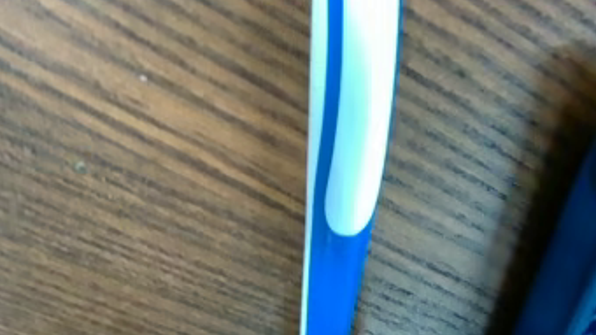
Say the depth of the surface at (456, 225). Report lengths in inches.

3.7

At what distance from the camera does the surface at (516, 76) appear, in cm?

8.4

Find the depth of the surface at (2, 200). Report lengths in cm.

8.4

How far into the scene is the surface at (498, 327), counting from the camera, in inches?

4.0

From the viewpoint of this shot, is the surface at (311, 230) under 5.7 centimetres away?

No

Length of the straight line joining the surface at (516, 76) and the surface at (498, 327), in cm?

4.5

